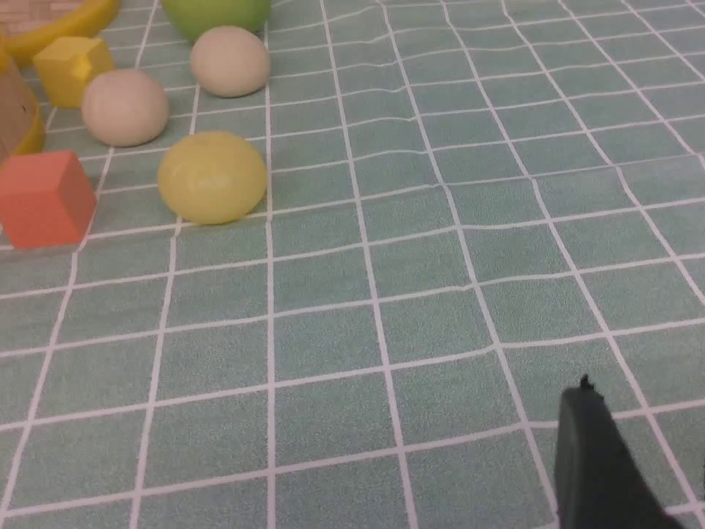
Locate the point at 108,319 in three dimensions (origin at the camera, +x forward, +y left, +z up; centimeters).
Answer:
(31.4, 11.2, -2.6)

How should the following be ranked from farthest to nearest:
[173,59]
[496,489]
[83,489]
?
[173,59] > [83,489] > [496,489]

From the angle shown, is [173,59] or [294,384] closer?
[294,384]

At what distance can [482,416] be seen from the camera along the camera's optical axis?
0.811 ft

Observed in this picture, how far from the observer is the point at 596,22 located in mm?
495

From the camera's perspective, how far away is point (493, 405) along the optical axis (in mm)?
251

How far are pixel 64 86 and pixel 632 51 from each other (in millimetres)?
389

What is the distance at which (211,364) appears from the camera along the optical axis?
0.28 m

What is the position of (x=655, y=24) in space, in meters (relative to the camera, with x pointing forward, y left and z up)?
(0.483, -0.223, 0.177)

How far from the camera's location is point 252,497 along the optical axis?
23.6 cm

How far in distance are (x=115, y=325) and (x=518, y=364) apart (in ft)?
0.59

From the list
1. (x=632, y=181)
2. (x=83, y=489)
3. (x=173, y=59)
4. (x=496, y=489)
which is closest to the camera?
(x=496, y=489)

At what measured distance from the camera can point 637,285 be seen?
0.946ft

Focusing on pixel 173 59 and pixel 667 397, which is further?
pixel 173 59

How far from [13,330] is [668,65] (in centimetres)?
41.9

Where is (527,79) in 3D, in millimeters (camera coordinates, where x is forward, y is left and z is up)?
(443, -117, 124)

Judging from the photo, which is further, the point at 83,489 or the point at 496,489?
the point at 83,489

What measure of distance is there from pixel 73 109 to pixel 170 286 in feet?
0.72

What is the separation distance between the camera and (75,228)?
357 mm

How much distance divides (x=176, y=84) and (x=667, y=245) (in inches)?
13.80

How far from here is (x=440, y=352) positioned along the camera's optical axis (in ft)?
0.90

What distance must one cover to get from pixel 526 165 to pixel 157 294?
207mm

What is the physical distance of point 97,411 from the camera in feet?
0.90
